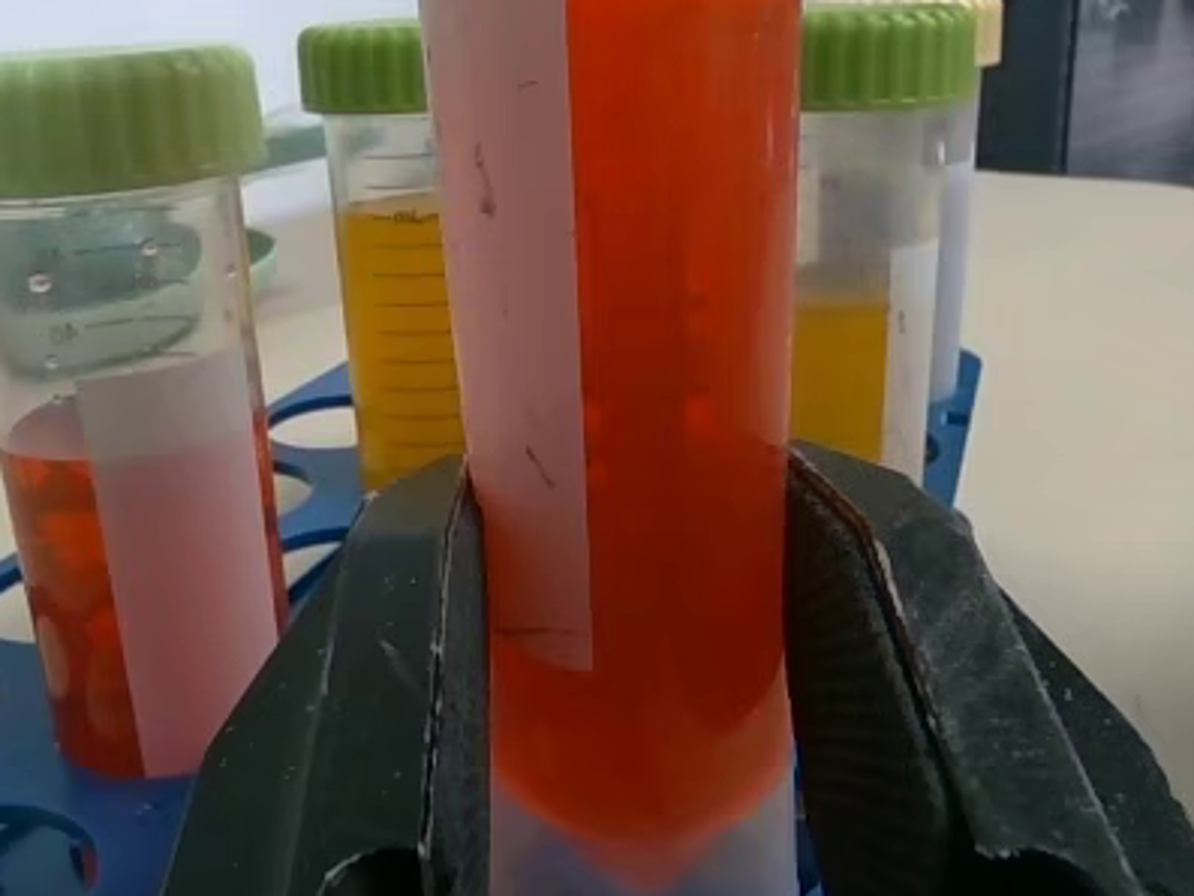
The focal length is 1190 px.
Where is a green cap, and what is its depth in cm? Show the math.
Position in the image: (127, 118)
Edge pixels: (74, 52), (84, 193)
Span in the image = sqrt((84 - 74)**2 + (193 - 52)**2) = 141 px
Actual span ~ 1.3 cm
Depth = focal length * actual span / span in the image = 1190 * 1.3 / 141 = 11.0 cm
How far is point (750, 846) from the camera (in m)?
0.099
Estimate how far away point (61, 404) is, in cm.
11.5
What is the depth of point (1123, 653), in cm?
21.6
